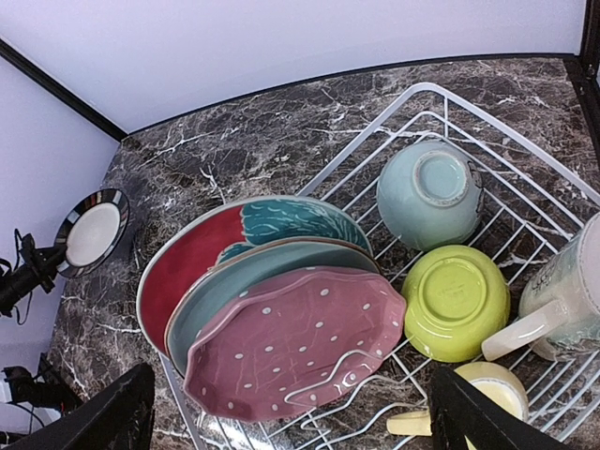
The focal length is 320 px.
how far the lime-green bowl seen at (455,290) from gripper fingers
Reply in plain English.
The gap between the jaw tips and the lime-green bowl is about 20.0 centimeters.

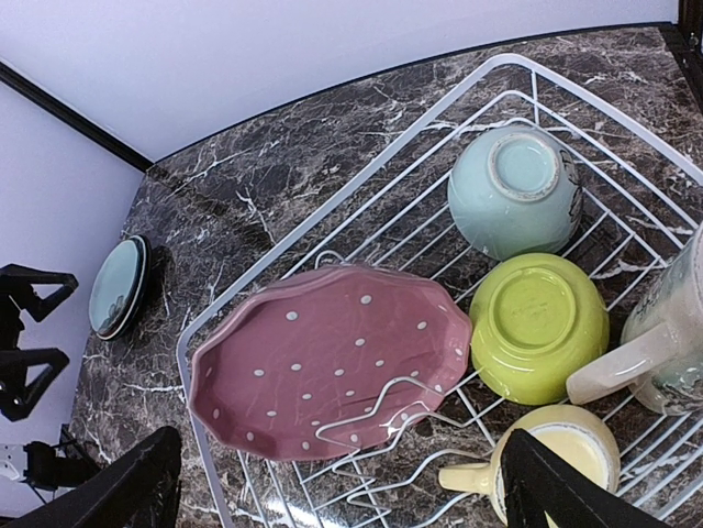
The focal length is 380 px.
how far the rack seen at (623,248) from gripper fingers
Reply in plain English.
The gap between the jaw tips and the rack is about 29.6 centimeters.

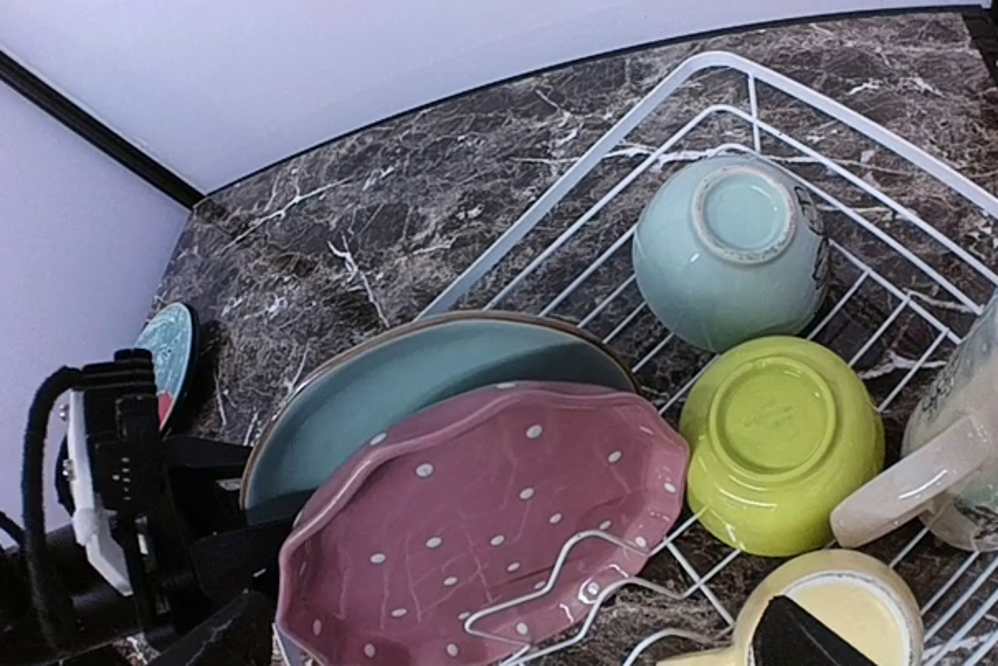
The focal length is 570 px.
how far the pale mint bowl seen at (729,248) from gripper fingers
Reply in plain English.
The gap between the jaw tips and the pale mint bowl seen at (729,248) is about 21.5 centimeters.

